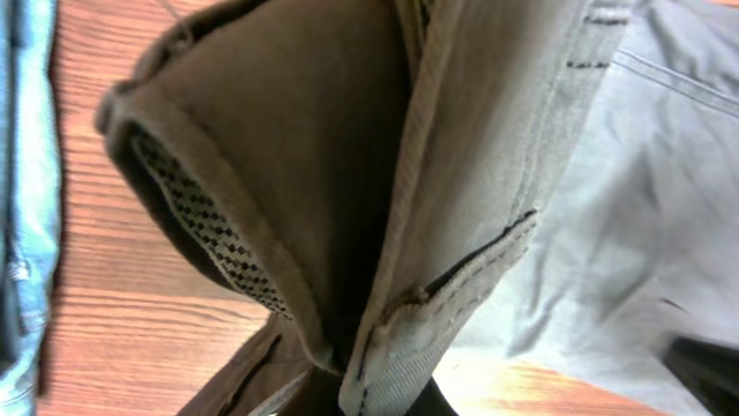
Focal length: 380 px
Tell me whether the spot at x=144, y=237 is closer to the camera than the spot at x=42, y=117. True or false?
False.

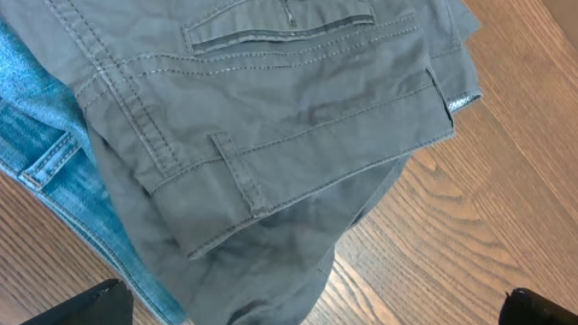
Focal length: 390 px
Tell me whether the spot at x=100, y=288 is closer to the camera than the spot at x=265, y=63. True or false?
True.

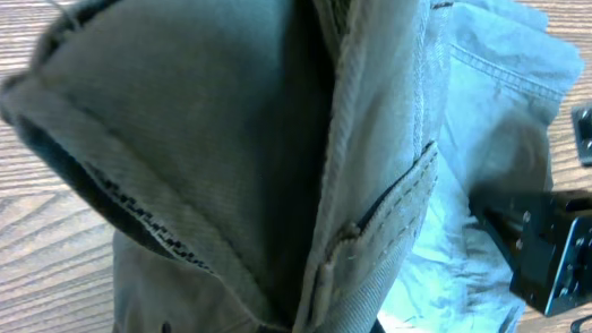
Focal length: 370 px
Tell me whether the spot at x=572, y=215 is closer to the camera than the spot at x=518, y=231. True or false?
True.

